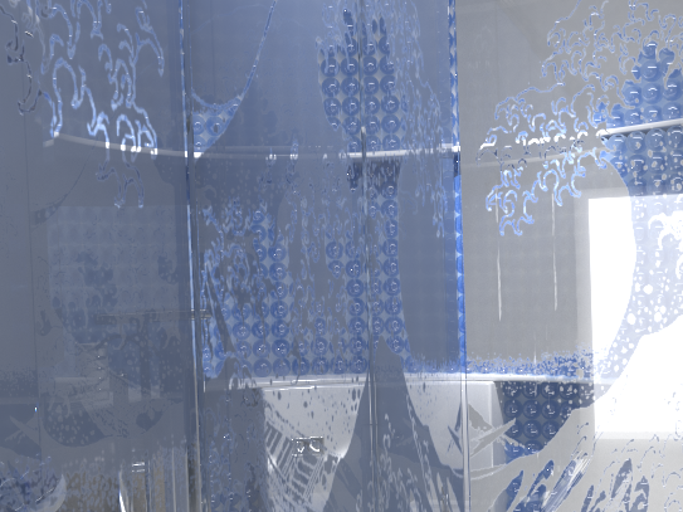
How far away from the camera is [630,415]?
3.99 meters

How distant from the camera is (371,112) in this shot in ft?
10.9

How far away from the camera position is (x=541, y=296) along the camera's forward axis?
4103mm

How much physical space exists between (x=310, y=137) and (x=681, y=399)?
6.08 ft

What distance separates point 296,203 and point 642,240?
1.70 metres

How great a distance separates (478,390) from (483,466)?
0.29 meters

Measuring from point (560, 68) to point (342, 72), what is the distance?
1.24 m

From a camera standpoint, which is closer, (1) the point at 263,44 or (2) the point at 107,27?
(2) the point at 107,27

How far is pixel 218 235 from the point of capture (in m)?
2.35

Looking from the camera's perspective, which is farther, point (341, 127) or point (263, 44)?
point (341, 127)

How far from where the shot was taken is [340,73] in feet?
10.3

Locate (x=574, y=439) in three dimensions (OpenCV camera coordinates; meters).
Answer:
(0.86, 0.68, 4.05)

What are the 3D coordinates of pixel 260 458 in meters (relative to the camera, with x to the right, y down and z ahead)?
(-0.18, 0.46, 2.50)

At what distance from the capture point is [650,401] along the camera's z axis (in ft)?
13.0

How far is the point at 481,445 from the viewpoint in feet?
13.7

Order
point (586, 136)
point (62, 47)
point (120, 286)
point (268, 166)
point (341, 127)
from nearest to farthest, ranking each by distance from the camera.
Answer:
point (62, 47)
point (120, 286)
point (268, 166)
point (341, 127)
point (586, 136)

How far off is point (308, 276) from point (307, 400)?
0.32 m

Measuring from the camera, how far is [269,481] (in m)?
2.54

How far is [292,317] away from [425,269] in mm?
1190

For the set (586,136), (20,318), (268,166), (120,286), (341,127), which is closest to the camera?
(20,318)

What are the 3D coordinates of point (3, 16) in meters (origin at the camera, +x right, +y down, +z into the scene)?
(-0.51, -0.36, 1.74)

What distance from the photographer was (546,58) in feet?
13.5

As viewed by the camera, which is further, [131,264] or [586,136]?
[586,136]
